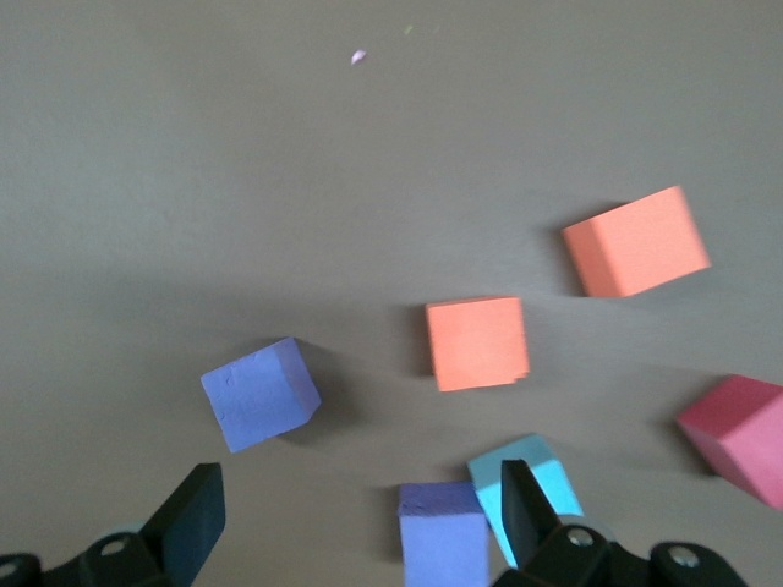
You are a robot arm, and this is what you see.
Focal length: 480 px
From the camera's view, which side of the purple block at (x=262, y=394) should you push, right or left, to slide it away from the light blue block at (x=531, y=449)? right
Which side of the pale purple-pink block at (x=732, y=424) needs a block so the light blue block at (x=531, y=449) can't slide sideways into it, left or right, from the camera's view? left
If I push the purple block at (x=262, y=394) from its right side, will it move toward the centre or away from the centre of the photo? away from the centre
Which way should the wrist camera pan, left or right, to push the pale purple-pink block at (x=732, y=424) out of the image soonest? left
